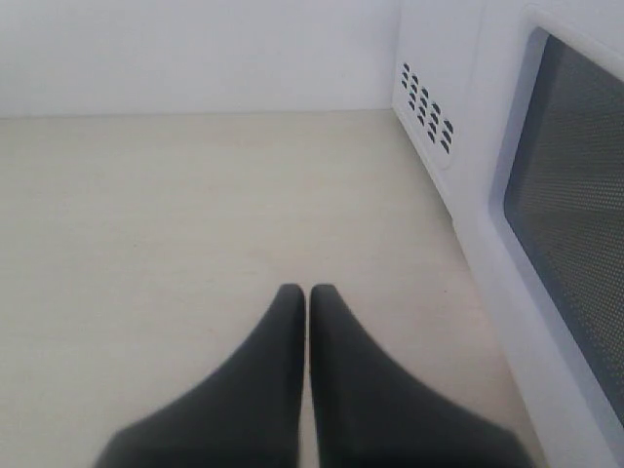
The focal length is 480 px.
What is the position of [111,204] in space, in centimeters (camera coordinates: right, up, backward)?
(-20.1, 0.8, -48.9)

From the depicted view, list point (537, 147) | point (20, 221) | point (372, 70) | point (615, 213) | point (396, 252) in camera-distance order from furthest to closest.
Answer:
1. point (372, 70)
2. point (20, 221)
3. point (396, 252)
4. point (537, 147)
5. point (615, 213)

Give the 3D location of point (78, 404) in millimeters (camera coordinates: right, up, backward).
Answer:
(-145, -120, -303)

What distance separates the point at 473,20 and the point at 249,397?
378 millimetres

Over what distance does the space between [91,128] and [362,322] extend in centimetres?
47.6

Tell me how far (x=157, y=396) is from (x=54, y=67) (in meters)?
0.484

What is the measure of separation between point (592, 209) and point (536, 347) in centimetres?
8.4

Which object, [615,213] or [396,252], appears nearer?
[615,213]

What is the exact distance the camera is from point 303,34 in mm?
607

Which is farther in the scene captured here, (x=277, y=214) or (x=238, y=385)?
(x=277, y=214)

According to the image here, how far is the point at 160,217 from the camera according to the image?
0.467 m

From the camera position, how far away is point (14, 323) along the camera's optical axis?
1.174ft

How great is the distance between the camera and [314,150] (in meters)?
0.582

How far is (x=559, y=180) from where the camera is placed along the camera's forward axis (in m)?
0.275

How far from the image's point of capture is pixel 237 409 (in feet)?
0.206

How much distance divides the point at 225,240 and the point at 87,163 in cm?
23.4

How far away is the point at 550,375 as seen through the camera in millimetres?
258

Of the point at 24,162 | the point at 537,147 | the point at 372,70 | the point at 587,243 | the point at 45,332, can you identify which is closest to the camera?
the point at 587,243

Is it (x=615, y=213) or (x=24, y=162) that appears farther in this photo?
(x=24, y=162)

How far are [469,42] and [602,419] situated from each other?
0.930 ft

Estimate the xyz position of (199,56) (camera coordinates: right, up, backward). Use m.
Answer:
(-0.141, 0.199, -0.614)

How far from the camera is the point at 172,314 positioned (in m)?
0.364

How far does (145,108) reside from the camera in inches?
25.63
